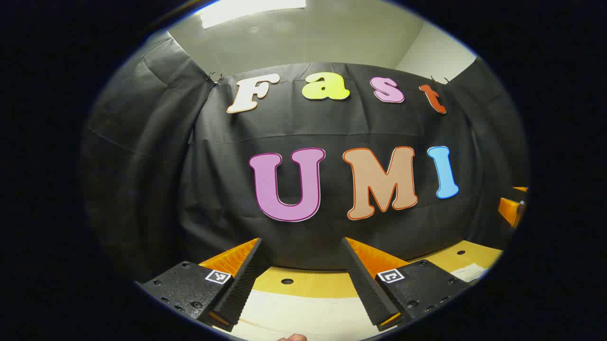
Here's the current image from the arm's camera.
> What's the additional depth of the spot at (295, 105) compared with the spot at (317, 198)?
From the camera, the spot at (295, 105) is more distant than the spot at (317, 198) by 9.6 cm.
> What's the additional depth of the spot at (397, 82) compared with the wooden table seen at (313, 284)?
From the camera, the spot at (397, 82) is more distant than the wooden table seen at (313, 284) by 14.8 cm.
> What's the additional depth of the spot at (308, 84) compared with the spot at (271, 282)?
From the camera, the spot at (308, 84) is more distant than the spot at (271, 282) by 17.5 cm.
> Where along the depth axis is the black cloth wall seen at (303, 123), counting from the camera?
The z-distance from the camera to the black cloth wall seen at (303, 123) is 62.0 cm.
